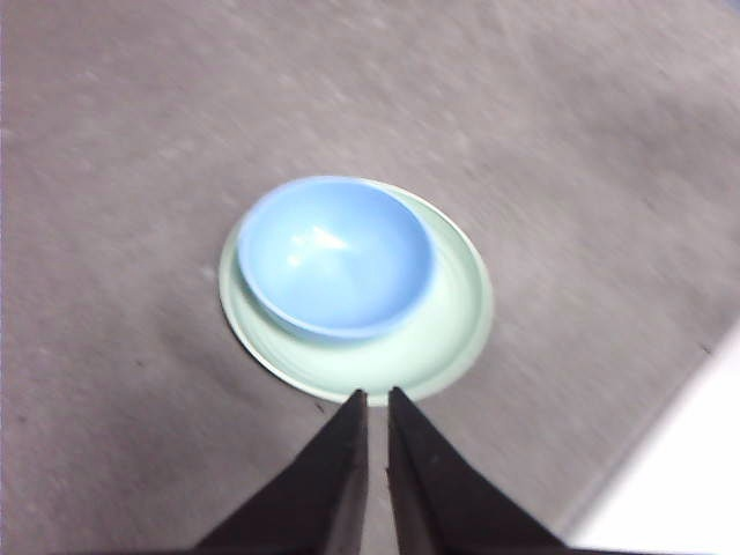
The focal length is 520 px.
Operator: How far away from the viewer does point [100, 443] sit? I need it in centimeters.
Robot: 32.2 cm.
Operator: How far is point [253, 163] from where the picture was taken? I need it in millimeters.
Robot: 483 mm.
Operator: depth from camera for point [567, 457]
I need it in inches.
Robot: 14.2 in.
